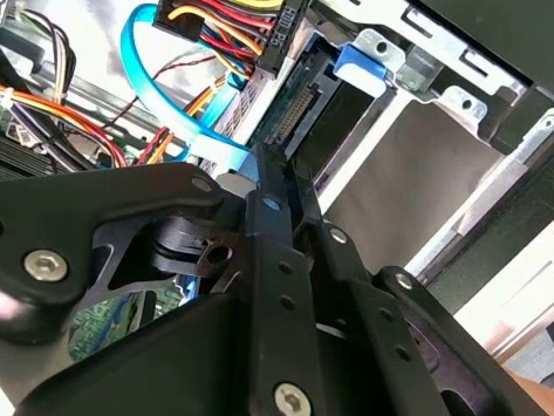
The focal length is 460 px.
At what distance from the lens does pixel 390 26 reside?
13.2 cm

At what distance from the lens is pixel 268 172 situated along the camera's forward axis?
14.2cm

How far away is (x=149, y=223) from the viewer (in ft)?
0.35

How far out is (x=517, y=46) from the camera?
133 mm

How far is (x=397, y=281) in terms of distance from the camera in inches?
4.67

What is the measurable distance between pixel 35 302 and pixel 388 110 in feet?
0.43

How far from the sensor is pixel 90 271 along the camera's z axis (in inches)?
2.92

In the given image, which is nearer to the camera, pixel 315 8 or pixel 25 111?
pixel 315 8

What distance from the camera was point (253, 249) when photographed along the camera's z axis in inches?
3.82

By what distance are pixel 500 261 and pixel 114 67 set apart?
9.75 inches

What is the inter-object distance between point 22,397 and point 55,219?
1.20 inches

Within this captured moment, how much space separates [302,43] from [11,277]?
4.77 inches

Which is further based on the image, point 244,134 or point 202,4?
point 244,134

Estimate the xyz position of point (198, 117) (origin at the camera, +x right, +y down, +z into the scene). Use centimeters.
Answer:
(-4.2, -4.8, 24.4)

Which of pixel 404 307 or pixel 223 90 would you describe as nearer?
pixel 404 307

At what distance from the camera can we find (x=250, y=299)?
0.270 feet

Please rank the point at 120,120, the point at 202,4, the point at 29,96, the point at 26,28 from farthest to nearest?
1. the point at 120,120
2. the point at 26,28
3. the point at 29,96
4. the point at 202,4

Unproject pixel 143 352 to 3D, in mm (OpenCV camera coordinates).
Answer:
(-20, 22, 69)

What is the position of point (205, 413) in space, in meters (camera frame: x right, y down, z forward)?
(-0.010, 0.029, 0.064)

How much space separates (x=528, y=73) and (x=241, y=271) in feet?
0.34

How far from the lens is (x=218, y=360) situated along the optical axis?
0.07 meters

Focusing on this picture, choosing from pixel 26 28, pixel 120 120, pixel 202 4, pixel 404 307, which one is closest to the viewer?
pixel 404 307

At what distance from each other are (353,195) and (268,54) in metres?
0.18
